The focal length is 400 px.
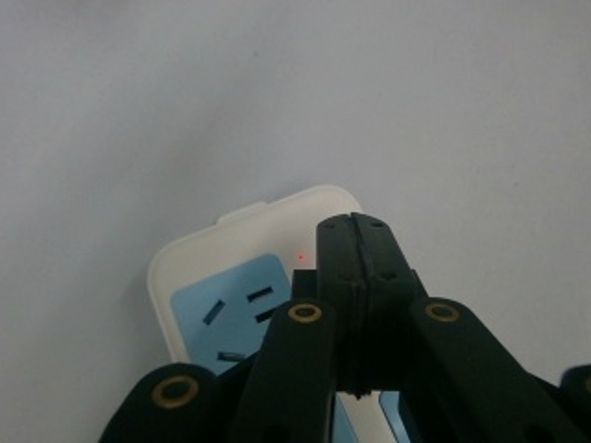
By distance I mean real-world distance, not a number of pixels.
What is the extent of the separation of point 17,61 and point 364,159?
0.151 meters

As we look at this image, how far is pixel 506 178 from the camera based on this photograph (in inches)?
6.62

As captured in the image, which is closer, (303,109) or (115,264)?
(115,264)

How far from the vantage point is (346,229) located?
9.4cm

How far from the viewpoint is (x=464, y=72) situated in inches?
7.13

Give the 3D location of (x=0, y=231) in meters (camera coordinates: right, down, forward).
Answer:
(-0.109, 0.004, 0.152)

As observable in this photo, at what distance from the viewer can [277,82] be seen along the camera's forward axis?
0.573 ft

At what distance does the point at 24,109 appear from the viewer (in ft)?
0.544

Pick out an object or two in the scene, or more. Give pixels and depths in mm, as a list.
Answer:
- small red light [301,257]: 126 mm
- strip [226,268]: 124 mm

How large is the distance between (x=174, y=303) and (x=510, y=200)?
0.456 feet

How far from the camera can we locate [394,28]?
185 mm

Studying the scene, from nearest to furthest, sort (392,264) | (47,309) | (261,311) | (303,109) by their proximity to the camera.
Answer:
1. (392,264)
2. (261,311)
3. (47,309)
4. (303,109)

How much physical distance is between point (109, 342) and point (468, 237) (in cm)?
14.2

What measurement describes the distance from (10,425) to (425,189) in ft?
0.565

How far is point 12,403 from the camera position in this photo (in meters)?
0.138

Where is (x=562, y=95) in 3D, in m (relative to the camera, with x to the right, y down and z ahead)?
(0.125, -0.059, 0.181)

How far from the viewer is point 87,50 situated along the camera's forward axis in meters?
0.174
